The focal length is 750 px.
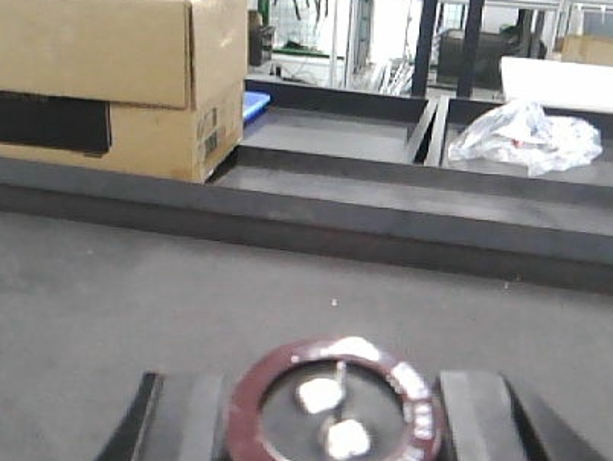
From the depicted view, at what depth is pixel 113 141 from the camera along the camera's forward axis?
979 millimetres

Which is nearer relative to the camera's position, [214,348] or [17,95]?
[214,348]

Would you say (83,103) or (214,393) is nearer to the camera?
(214,393)

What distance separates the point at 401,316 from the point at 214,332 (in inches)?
7.91

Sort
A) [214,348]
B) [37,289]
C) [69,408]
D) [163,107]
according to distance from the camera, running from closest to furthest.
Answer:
[69,408], [214,348], [37,289], [163,107]

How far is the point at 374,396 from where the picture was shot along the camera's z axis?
4.01 inches

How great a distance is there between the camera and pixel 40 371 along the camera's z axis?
2.280ft

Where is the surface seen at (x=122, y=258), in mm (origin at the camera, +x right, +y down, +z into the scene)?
(-220, 34, 904)

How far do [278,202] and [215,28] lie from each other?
25.3 cm

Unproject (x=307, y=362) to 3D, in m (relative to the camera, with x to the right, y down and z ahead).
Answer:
(0.000, 0.019, 0.108)

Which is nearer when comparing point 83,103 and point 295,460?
point 295,460

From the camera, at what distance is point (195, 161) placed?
99.1cm

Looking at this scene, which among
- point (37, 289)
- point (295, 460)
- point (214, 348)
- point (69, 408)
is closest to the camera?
point (295, 460)

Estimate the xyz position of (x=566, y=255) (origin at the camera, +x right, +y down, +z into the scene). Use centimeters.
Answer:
(30.0, 2.9, 86.2)

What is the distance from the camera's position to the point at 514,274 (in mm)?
892

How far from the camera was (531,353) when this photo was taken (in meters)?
0.753

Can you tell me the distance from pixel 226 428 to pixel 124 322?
70.5cm

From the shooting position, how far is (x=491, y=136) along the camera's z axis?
159.9cm

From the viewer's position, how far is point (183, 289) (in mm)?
843

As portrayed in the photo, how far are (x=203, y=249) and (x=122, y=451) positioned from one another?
84.7cm

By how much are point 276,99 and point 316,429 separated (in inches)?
73.53

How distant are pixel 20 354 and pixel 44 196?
328mm

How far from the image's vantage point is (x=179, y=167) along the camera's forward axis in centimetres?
98.3
